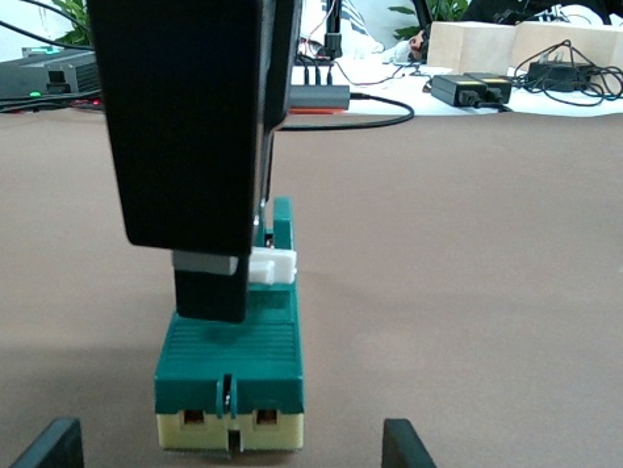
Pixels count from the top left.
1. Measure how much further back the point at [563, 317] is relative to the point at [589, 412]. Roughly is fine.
approx. 2 inches
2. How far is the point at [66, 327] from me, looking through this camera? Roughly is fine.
approx. 8 inches
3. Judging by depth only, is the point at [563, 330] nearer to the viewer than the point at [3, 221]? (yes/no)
yes
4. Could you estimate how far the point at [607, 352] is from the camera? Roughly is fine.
approx. 8 inches
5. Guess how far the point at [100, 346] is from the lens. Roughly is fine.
approx. 8 inches
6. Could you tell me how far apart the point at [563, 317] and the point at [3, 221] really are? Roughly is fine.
approx. 13 inches
